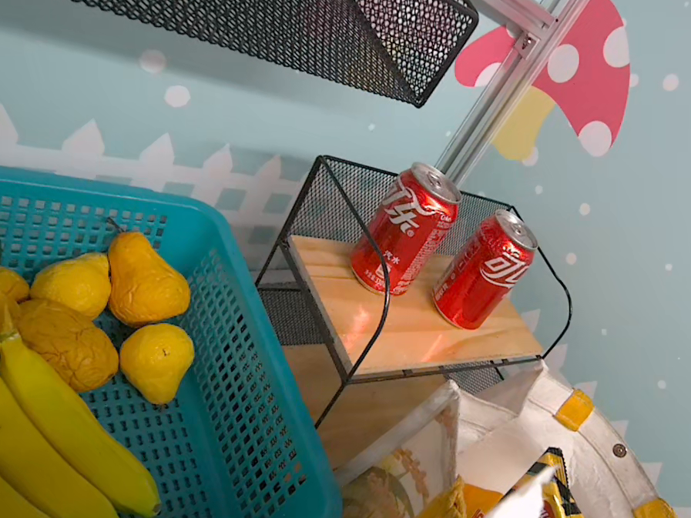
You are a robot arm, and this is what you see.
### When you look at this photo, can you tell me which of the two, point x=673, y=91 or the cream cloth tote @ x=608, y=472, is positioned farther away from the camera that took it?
point x=673, y=91

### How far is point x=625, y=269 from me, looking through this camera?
59.2 centimeters

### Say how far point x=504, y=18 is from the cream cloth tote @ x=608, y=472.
52.6 centimeters

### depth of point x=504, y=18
64.4 centimeters

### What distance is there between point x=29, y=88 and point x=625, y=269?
61.2 centimeters

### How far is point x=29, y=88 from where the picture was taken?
48.2 centimeters

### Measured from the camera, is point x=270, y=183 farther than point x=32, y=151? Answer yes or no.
yes

